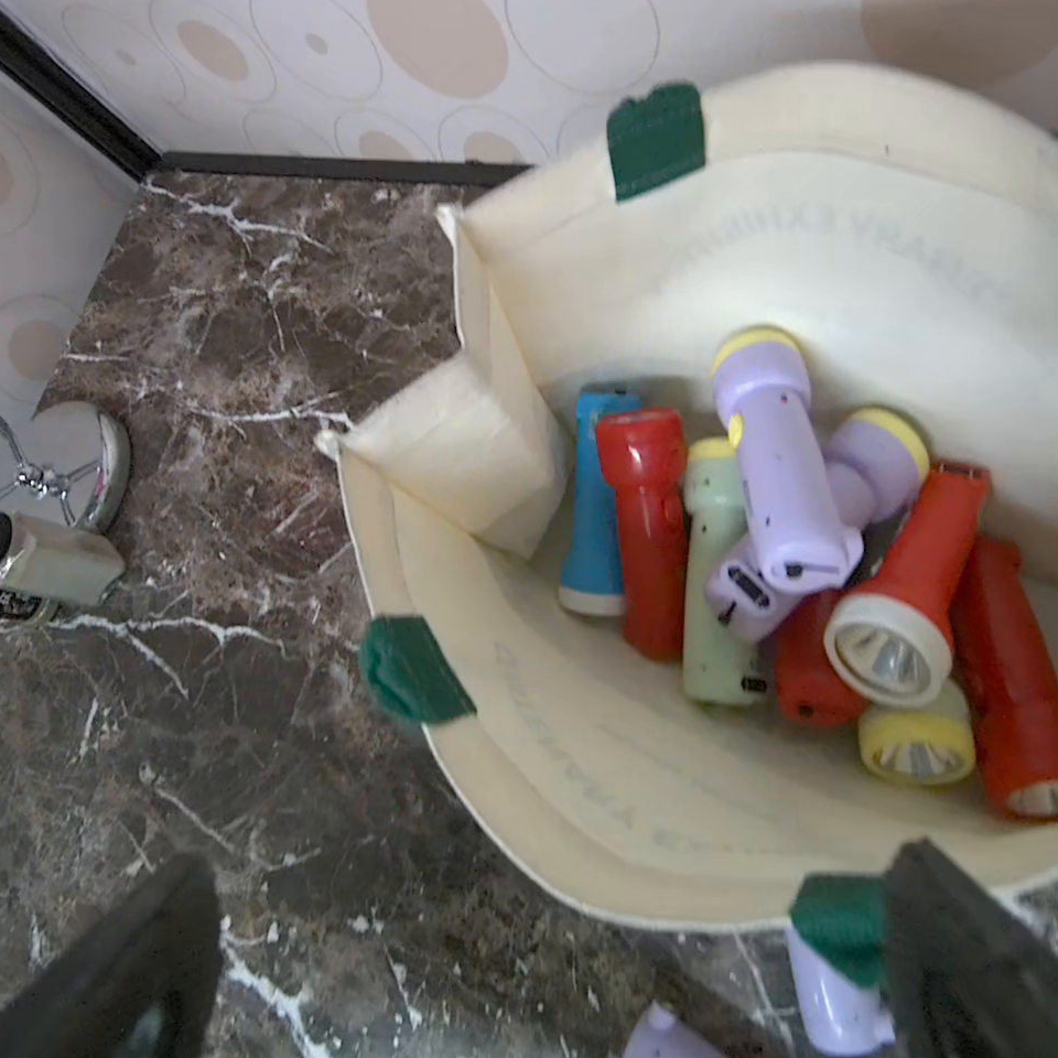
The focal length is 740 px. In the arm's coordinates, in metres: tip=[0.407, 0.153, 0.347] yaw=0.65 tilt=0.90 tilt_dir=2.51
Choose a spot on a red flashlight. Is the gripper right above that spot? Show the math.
Red flashlight: pixel (637, 438)
Going straight down, the gripper lands at: (733, 832)
Offset right in the picture: about -0.039 m
Offset up in the picture: about 0.165 m
Picture right, in the arm's axes = (cos(yaw), sin(yaw)) = (cos(0.65), sin(0.65)) = (0.796, 0.605)
Picture up, in the arm's axes = (-sin(yaw), cos(yaw)) = (-0.605, 0.796)
Move = offset right * picture right + offset up * picture up = -0.039 * (0.796, 0.605) + 0.165 * (-0.605, 0.796) = (-0.131, 0.108) m
Target = tip + move = (0.407, 0.153) + (-0.131, 0.108) = (0.276, 0.261) m
Distance to move = sqrt((-0.131)^2 + 0.108^2) = 0.170 m
Lined up (within 0.02 m)? 0.170 >= 0.02, so no
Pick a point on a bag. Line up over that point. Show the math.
Bag: pixel (990, 291)
Going straight down, the gripper lands at: (733, 832)
Offset right in the picture: about 0.109 m
Offset up in the picture: about 0.172 m
Picture right, in the arm's axes = (cos(yaw), sin(yaw)) = (cos(0.65), sin(0.65)) = (0.796, 0.605)
Picture up, in the arm's axes = (-sin(yaw), cos(yaw)) = (-0.605, 0.796)
Move = offset right * picture right + offset up * picture up = 0.109 * (0.796, 0.605) + 0.172 * (-0.605, 0.796) = (-0.017, 0.203) m
Target = tip + move = (0.407, 0.153) + (-0.017, 0.203) = (0.390, 0.356) m
Distance to move = sqrt((-0.017)^2 + 0.203^2) = 0.204 m
Lined up already (within 0.02 m)? 0.204 >= 0.02, so no
